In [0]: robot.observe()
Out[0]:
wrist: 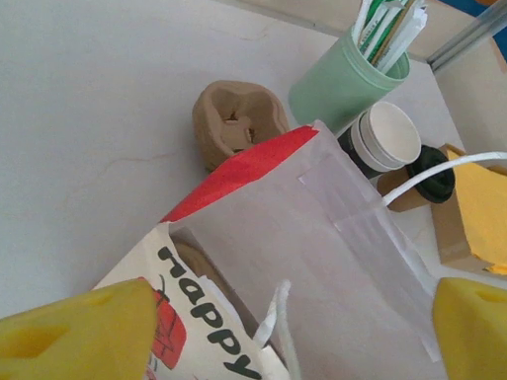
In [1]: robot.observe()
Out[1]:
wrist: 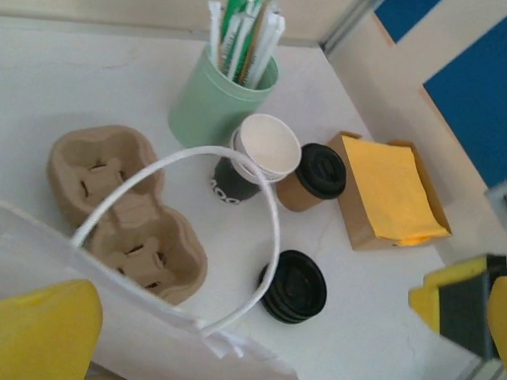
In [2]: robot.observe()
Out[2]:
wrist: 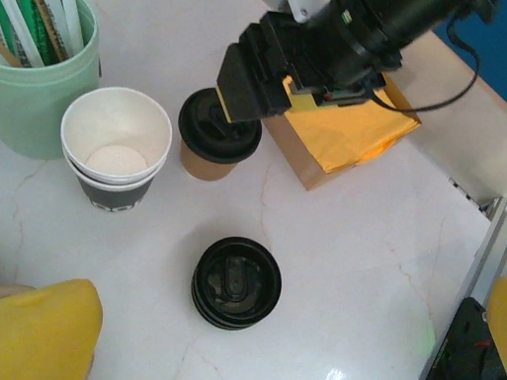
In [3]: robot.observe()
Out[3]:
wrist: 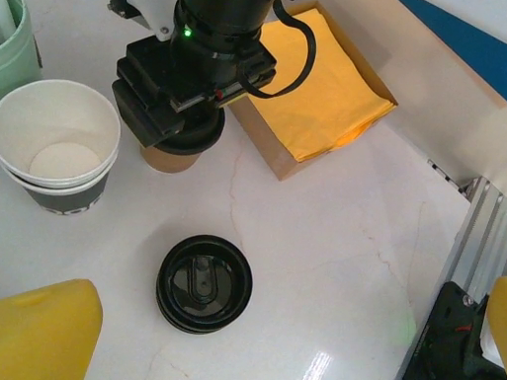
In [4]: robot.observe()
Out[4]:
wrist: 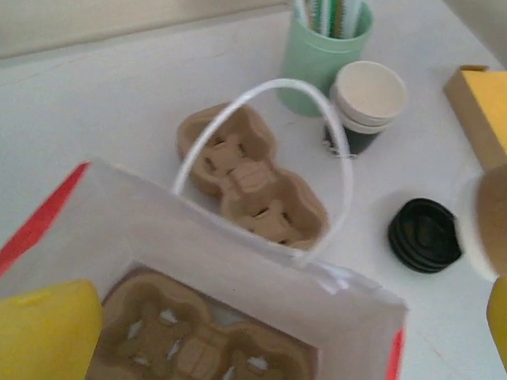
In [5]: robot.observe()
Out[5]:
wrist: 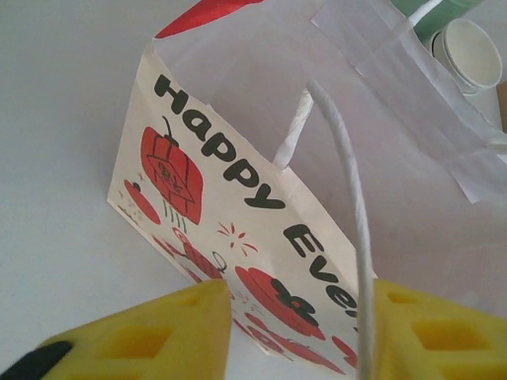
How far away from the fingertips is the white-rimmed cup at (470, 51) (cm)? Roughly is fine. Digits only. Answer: 42
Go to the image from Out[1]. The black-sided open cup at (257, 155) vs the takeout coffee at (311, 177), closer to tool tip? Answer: black-sided open cup
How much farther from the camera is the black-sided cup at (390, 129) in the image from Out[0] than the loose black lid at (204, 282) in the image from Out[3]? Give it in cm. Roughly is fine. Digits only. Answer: 11
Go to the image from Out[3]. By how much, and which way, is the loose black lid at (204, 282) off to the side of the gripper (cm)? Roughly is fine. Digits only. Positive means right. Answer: -9
